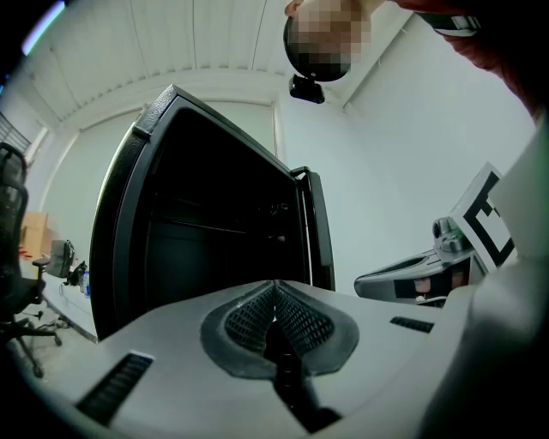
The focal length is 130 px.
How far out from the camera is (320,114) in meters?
1.237

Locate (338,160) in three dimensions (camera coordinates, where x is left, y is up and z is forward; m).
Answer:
(-0.616, 0.560, 1.108)

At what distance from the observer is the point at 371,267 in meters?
0.919

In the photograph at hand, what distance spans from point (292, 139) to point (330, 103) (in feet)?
3.583

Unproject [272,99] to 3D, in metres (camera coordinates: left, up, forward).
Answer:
(0.023, 1.551, 1.332)

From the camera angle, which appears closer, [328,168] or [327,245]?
[327,245]

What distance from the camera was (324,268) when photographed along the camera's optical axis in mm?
310

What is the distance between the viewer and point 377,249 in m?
0.975

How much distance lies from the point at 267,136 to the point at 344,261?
136.2 cm

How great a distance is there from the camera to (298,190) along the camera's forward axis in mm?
385

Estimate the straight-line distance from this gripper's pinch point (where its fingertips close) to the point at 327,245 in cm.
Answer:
26.7

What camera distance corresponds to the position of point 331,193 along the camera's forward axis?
100.9 centimetres

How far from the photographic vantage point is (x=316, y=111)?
4.052 ft

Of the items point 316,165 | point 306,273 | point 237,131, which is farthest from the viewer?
point 316,165

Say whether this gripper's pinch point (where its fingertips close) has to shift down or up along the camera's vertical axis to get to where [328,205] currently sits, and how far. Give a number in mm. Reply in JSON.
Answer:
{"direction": "up", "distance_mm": 161}

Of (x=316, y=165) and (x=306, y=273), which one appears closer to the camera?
(x=306, y=273)

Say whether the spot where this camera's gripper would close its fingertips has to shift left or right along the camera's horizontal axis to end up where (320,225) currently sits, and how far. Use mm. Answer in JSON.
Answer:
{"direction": "right", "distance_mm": 120}

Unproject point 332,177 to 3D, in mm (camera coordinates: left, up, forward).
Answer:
(-507, 358, 1045)

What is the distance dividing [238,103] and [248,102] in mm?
122

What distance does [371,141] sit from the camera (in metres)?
1.314

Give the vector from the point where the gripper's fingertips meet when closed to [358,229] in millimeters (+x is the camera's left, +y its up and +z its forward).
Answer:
(-708, -35, 870)

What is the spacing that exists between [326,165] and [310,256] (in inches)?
39.27

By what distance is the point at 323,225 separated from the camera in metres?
0.353

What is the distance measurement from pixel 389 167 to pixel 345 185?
77.6 cm

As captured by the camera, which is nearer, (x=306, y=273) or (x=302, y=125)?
(x=306, y=273)

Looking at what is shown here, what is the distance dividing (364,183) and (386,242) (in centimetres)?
62.0

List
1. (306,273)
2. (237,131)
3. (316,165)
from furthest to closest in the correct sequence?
(316,165) > (306,273) > (237,131)
